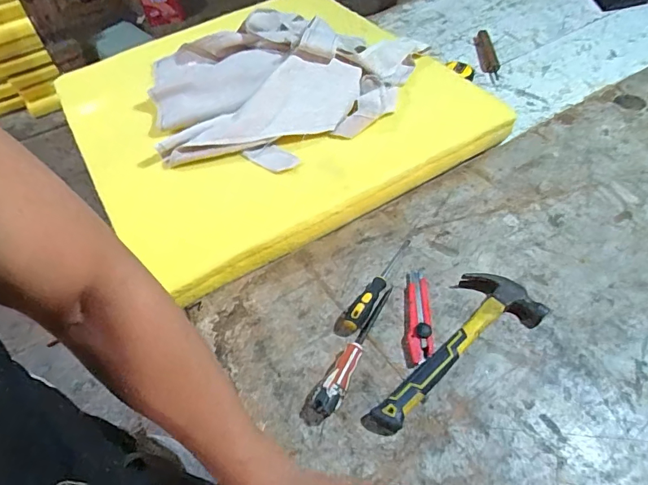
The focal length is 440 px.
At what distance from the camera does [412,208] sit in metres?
0.75

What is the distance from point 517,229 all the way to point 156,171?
629 millimetres

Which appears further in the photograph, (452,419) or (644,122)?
(644,122)

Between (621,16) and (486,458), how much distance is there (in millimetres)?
1144

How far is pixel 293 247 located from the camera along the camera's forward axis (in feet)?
2.33

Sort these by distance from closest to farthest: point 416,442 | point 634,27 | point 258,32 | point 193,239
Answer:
point 416,442, point 193,239, point 258,32, point 634,27

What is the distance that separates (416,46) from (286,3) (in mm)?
371

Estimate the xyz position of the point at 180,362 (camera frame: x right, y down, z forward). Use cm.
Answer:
(-11.8, 9.8, 36.1)

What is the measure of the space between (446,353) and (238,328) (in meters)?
0.29

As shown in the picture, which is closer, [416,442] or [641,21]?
[416,442]

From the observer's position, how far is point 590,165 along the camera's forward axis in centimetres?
79.2

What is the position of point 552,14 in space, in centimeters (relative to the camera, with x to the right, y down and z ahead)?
(58.0, -58.0, 111.9)

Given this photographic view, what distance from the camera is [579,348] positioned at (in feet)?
1.89

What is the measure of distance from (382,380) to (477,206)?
0.35m

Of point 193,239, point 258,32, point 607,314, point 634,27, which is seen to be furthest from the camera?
point 634,27

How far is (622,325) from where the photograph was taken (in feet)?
1.95

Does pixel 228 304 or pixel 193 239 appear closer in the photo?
pixel 228 304

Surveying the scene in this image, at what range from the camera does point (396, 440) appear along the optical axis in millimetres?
523

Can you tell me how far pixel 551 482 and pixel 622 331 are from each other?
23.2cm

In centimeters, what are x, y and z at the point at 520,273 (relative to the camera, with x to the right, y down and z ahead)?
(29.4, 4.7, 66.0)

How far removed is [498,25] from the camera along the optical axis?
1108 mm

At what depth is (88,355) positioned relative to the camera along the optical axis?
1.152ft

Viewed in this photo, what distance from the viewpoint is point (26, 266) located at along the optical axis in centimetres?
27.0
